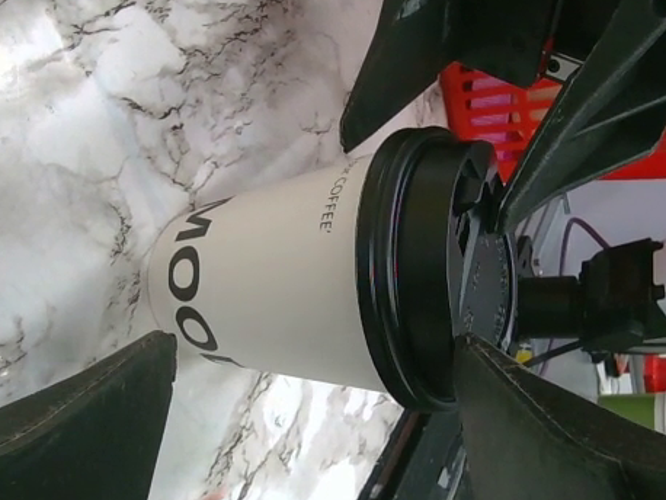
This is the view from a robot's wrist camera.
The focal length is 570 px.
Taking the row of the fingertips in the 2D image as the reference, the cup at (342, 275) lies above it.
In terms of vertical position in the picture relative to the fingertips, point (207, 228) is further up.
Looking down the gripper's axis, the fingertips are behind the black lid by 11 mm.
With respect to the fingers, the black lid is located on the right.
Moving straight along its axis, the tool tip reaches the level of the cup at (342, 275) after 17 mm.
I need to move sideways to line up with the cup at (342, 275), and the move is 8 mm to the right.
